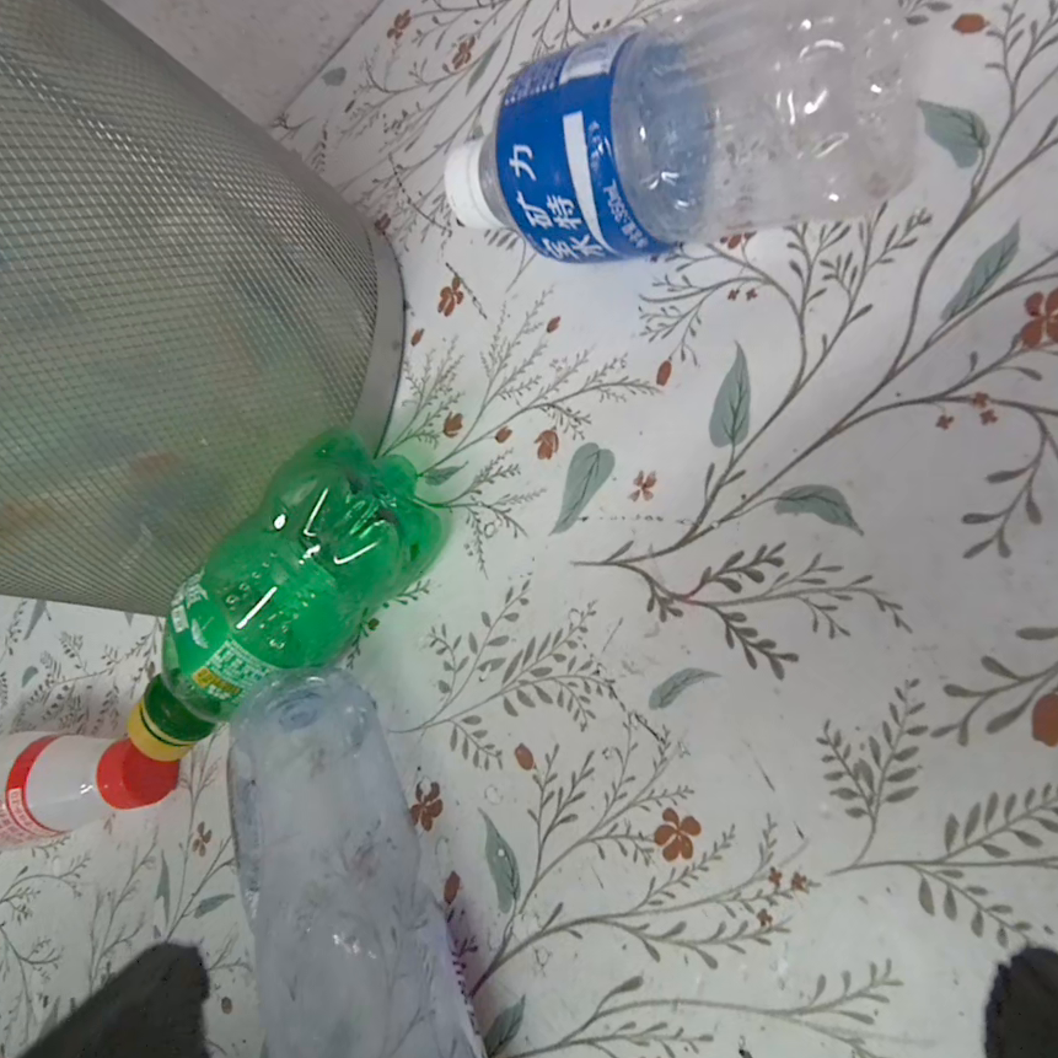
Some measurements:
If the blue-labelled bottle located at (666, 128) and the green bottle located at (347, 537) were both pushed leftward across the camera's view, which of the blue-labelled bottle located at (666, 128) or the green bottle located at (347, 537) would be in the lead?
the green bottle
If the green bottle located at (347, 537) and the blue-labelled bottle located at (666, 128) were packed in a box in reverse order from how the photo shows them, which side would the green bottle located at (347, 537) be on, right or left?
right
